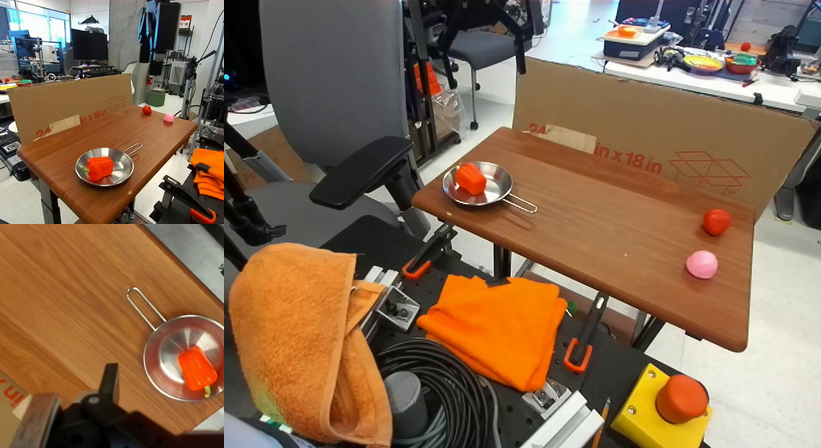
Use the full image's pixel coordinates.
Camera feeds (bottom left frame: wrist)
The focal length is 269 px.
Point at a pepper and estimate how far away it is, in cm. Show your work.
Position in the image: (197, 368)
Endpoints: (184, 350), (211, 393)
Span in the image = sqrt((211 - 184)**2 + (393 - 350)**2) = 51 px
True span ~ 7.4 cm
Distance from the camera = focal length * true span / span in the image = 269 * 7.4 / 51 = 39.0 cm
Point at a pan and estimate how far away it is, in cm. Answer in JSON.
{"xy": [171, 356], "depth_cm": 42.3}
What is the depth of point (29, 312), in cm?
44.0
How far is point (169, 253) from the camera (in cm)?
37.6
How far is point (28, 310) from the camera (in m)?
0.44
